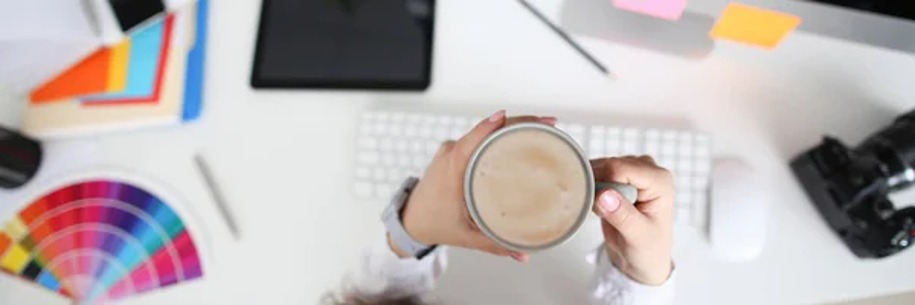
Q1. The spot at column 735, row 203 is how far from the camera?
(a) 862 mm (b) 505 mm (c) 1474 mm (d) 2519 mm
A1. (a)

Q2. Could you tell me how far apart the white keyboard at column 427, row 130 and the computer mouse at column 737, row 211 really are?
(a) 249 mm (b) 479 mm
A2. (a)

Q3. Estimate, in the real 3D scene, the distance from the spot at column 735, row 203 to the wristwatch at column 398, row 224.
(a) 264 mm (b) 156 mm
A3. (a)

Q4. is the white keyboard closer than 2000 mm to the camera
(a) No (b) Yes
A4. (b)

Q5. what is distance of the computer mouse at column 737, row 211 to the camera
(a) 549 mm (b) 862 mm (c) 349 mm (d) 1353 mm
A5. (b)

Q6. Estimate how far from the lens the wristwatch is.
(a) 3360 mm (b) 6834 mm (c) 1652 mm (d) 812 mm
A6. (d)

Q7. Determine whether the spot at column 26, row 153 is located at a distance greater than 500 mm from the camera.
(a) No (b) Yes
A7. (b)

